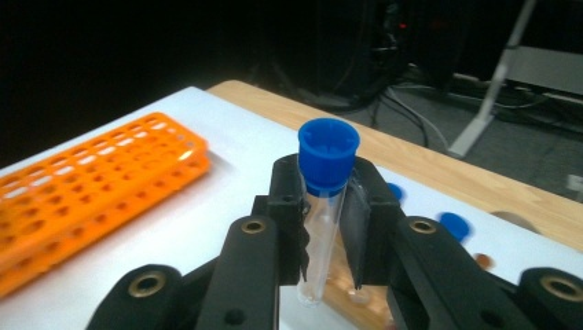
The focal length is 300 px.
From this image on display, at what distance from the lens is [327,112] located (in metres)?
1.637

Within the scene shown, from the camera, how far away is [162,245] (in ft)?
0.984

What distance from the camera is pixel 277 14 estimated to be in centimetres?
142.5

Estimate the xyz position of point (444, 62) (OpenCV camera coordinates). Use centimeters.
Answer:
(77.4, -51.3, 149.5)

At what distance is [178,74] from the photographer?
4.238 feet

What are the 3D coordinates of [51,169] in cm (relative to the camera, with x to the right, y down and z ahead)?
(-26.1, 0.6, 32.3)

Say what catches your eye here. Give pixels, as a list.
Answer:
- clear test tube (321,241)

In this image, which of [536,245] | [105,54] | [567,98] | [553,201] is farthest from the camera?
[567,98]

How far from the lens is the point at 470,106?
1.681 metres

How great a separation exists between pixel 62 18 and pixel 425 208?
1082 millimetres

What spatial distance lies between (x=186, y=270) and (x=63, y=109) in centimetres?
94.1

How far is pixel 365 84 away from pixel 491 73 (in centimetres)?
88.1

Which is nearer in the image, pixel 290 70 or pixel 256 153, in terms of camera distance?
pixel 256 153

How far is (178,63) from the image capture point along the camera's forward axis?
1276 millimetres

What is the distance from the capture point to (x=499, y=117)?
1.575m

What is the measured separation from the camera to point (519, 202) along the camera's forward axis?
343mm

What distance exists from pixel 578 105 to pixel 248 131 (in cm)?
199.1

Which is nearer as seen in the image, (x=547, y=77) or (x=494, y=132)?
(x=547, y=77)
